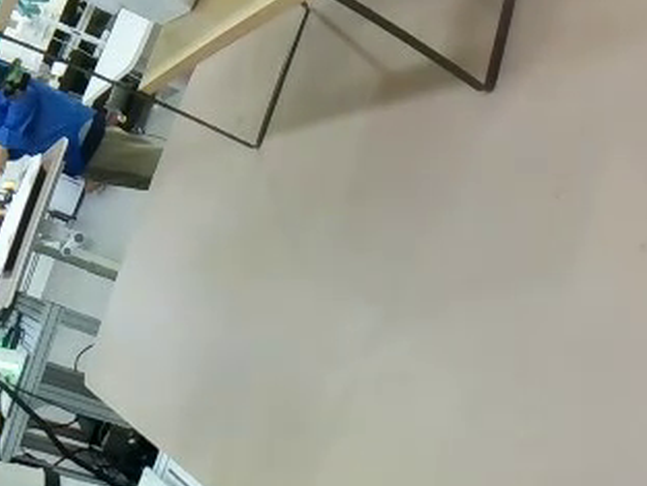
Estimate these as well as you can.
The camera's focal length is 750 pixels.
The distance from the camera to pixel (251, 75) comes out to 0.97 metres.
The distance between the lens and pixel (238, 371) is 0.71 metres.
Seen from the camera, pixel (548, 261) lies at a depth of 0.44 metres.
Relative to the camera, pixel (315, 209) sits at a depth of 0.70 metres.
